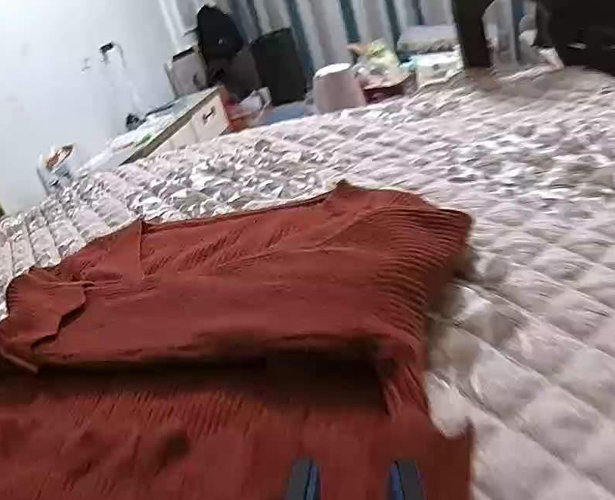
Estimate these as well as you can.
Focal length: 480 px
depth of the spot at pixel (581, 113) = 42cm.
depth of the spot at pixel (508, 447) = 16cm.
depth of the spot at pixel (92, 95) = 234cm.
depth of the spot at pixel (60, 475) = 19cm.
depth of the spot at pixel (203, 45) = 356cm.
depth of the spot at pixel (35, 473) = 20cm.
